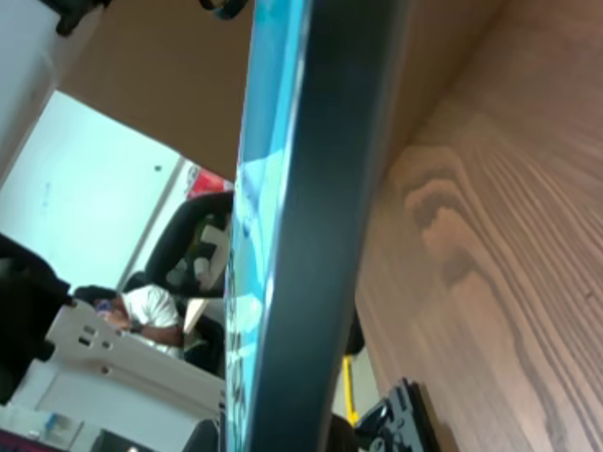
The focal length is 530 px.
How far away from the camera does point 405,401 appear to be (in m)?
0.540

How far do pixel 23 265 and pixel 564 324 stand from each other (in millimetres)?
404

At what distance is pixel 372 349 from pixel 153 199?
203.2cm

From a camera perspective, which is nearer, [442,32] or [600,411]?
[600,411]

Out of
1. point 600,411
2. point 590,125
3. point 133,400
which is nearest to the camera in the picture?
point 133,400

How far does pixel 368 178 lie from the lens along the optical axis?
0.159 ft

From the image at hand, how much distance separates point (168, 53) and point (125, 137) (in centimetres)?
174.1

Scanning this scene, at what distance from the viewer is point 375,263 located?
0.773 meters

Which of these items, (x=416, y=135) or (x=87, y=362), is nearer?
(x=87, y=362)

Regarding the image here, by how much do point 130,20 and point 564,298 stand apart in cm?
65.8

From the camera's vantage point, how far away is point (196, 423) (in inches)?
13.61

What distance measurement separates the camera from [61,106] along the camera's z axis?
7.578 ft

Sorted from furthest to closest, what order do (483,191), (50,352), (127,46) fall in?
(127,46)
(483,191)
(50,352)

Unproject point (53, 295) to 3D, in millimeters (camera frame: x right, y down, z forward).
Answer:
(-163, 45, 333)

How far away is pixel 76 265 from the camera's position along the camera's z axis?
8.467 feet

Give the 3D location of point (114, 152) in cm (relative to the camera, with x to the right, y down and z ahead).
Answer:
(-87.3, -34.5, 241.8)

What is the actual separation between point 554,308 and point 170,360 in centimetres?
31.3

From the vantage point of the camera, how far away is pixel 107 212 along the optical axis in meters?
2.512

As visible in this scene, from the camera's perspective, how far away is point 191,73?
0.797 meters

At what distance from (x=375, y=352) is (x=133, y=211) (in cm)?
208.3

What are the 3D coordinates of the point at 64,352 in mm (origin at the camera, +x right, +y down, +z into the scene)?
(-148, 79, 316)

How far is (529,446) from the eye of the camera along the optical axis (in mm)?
415

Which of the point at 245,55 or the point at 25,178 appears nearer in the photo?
the point at 245,55
